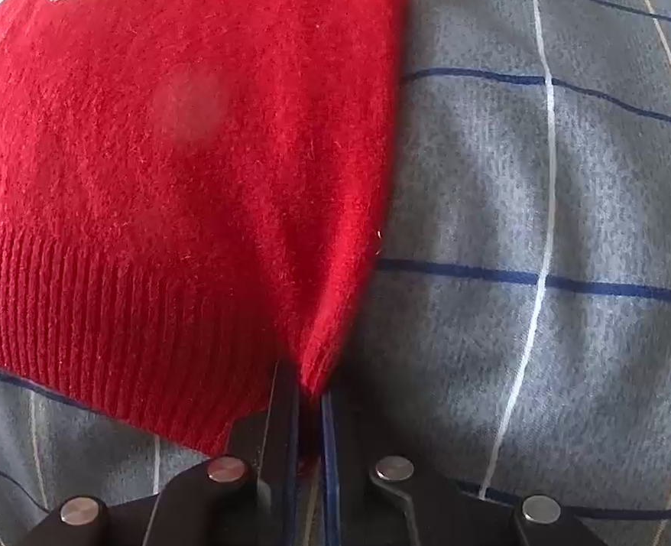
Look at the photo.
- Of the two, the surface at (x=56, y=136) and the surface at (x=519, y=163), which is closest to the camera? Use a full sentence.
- Of the surface at (x=56, y=136) and the surface at (x=519, y=163), the one in front from the camera's view is the surface at (x=519, y=163).
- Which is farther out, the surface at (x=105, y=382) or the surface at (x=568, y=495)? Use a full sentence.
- Seen from the camera, of the surface at (x=105, y=382) and the surface at (x=568, y=495) the further one is the surface at (x=105, y=382).
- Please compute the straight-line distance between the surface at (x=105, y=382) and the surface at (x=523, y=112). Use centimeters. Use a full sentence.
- As the crow flies, the surface at (x=105, y=382) to the surface at (x=523, y=112) is 13.0 cm.
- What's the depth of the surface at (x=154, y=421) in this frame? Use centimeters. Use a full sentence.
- The estimated depth of the surface at (x=154, y=421) from the camera is 11.5 cm.
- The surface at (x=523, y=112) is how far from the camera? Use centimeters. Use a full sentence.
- The surface at (x=523, y=112) sits 10.5 cm from the camera.
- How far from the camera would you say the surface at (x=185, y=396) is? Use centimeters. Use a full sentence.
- The depth of the surface at (x=185, y=396) is 11.2 cm.
